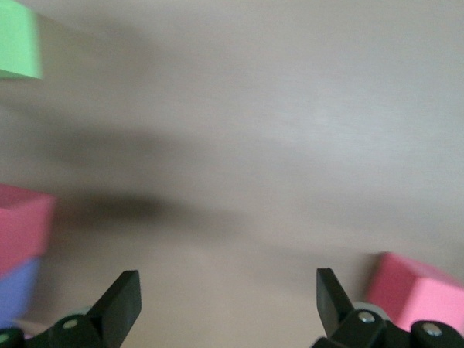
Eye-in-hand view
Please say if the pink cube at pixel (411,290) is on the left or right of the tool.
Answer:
right
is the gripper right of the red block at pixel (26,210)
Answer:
yes
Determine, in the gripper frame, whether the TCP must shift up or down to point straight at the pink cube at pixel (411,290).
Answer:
down
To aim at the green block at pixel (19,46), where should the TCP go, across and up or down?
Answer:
left by 7.4 in, up by 5.9 in
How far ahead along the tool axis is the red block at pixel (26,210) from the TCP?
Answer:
3.8 in
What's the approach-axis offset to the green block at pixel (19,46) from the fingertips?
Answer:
4.6 in
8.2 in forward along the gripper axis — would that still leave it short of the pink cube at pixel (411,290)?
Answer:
no
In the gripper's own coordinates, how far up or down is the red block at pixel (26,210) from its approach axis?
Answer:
up by 0.3 in
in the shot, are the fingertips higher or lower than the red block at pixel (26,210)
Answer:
lower
